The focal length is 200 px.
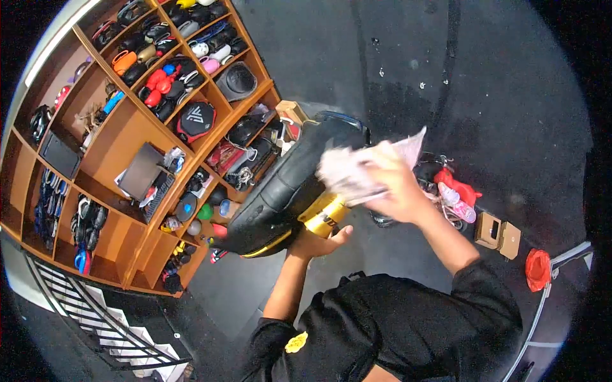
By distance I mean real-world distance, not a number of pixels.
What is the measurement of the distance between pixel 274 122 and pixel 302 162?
1.838 m

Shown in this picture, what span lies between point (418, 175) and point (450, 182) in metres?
0.277

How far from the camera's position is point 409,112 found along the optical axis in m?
1.009

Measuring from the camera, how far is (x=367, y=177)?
0.824ft

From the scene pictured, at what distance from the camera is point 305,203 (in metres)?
0.356

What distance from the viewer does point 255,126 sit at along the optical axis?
6.268 feet

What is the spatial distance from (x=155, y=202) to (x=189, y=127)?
662 mm

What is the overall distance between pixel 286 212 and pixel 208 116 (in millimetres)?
1440

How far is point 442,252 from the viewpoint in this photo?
0.299 m

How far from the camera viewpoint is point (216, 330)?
165.6 cm

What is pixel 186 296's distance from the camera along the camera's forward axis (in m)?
1.680

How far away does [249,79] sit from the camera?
147.8 centimetres

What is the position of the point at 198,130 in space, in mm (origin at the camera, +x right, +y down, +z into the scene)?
(-807, -539, 1376)

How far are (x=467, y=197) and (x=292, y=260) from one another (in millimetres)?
1528

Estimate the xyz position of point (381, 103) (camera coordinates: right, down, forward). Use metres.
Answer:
(0.543, -0.608, 1.096)

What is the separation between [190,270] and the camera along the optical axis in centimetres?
175.1

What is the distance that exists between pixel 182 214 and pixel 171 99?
1.068 metres

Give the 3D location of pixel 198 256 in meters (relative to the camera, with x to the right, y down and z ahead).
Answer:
(-1.053, 0.630, 1.804)
